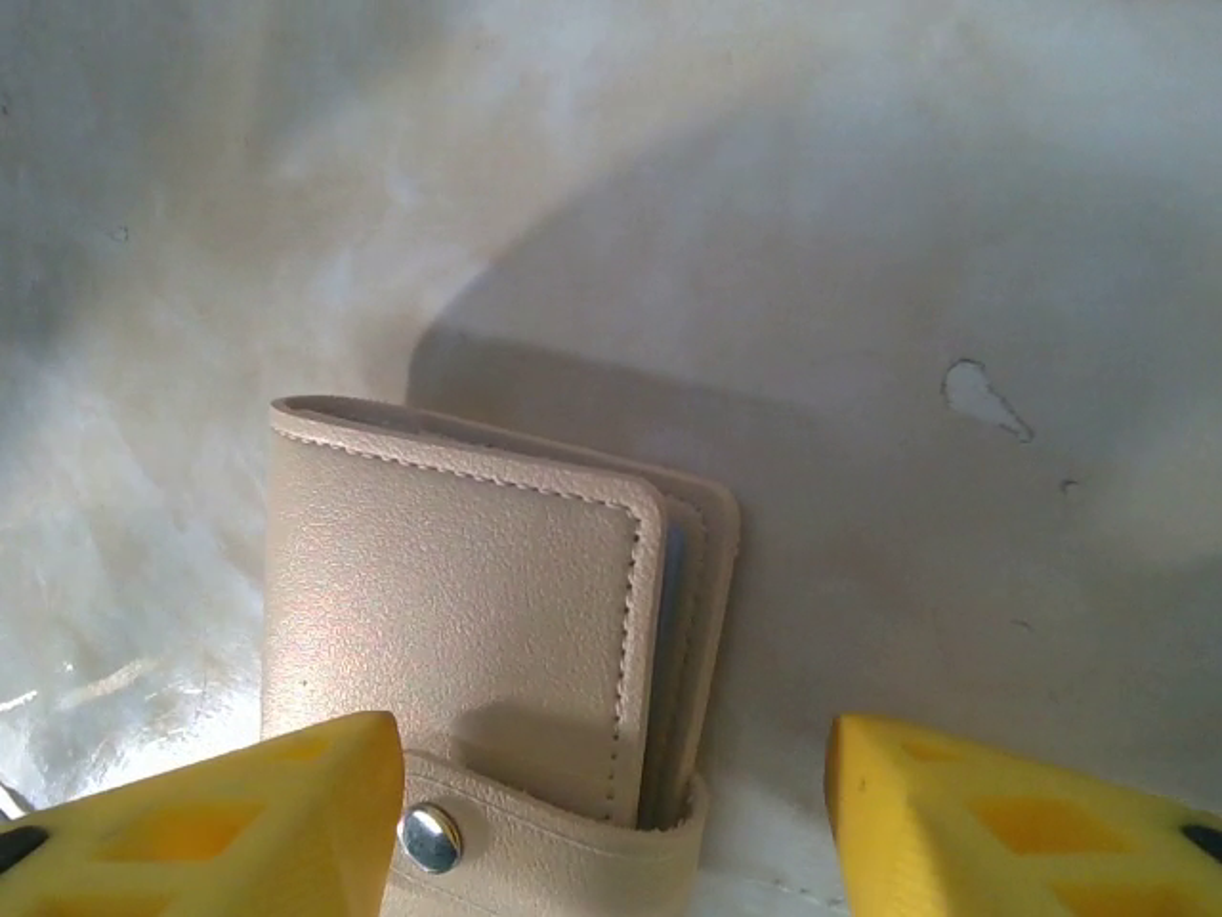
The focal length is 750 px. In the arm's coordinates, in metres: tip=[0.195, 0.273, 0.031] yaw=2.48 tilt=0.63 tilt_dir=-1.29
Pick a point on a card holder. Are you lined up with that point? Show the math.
Card holder: at (468, 572)
Where the gripper would land, going straight down: (616, 750)
Gap right in the image ≈ -0.019 m
Gap up in the image ≈ 0.022 m
Image right, in the arm's axes = (cos(yaw), sin(yaw)) = (cos(2.48), sin(2.48)) = (-0.789, 0.614)
Image up, in the arm's axes = (-sin(yaw), cos(yaw)) = (-0.614, -0.789)
Move = gap right × image right + gap up × image up = -0.019 × (-0.789, 0.614) + 0.022 × (-0.614, -0.789) = (0.001, -0.029) m
New position = tip + move = (0.195, 0.273) + (0.001, -0.029) = (0.196, 0.244) m
Length of the move = √(0.001² + (-0.029)²) = 0.029 m
Lined up (within 0.02 m)? 0.029 ≥ 0.02, so no
